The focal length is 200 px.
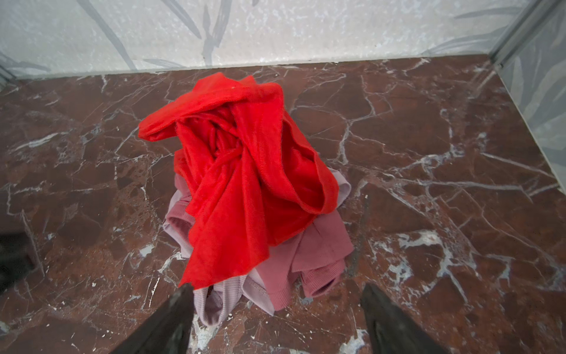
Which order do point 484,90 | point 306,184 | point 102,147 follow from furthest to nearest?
point 102,147 > point 484,90 > point 306,184

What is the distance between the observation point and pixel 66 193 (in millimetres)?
348

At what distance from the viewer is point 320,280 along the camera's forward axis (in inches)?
8.34

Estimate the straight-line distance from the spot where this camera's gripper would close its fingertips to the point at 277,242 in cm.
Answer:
11.1

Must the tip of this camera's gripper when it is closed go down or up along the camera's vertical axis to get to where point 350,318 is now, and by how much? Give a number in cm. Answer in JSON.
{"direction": "down", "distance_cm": 10.0}

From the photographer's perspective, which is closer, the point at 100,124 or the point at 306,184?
the point at 306,184

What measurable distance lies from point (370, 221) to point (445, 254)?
3.57 inches

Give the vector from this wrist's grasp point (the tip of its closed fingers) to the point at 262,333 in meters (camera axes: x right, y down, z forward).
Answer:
(-0.014, 0.118, 0.136)

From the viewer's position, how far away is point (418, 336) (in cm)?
6.3

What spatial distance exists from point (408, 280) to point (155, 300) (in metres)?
0.32

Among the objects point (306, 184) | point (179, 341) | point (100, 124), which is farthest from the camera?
point (100, 124)

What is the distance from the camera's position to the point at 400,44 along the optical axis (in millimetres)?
407

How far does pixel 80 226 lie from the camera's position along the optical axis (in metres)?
0.32

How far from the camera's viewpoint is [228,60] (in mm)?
469

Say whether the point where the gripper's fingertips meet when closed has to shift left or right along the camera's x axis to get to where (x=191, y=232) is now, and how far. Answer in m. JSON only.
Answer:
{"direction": "left", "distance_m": 0.075}

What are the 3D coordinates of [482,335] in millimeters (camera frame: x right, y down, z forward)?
(218, 154, 209)

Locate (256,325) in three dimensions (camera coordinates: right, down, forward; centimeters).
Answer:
(-2.2, 16.2, 23.5)

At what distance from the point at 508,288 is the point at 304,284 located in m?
0.23

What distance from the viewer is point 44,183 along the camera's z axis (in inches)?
14.32

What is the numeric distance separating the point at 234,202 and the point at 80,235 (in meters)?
0.30

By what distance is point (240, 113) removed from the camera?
200 mm

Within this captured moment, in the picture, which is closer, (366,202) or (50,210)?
(366,202)

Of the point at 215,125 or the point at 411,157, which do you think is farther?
the point at 411,157

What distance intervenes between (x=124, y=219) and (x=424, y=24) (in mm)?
621

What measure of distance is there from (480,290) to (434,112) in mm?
248

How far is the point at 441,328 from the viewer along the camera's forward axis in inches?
8.45

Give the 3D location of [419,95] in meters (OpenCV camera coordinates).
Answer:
(0.254, -0.137, 0.350)
